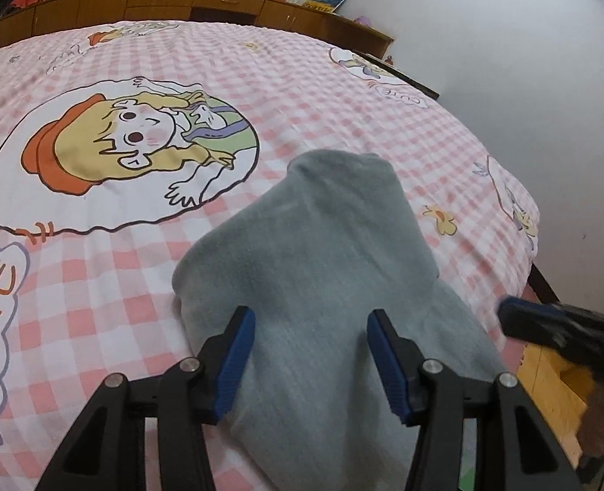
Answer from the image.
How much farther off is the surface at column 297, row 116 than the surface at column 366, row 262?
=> 0.199m.
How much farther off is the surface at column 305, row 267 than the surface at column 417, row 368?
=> 0.060m.
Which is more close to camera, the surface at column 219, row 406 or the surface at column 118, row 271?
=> The surface at column 219, row 406.
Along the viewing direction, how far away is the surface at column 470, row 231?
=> 0.320m.
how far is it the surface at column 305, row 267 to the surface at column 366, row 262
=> 0.039m.
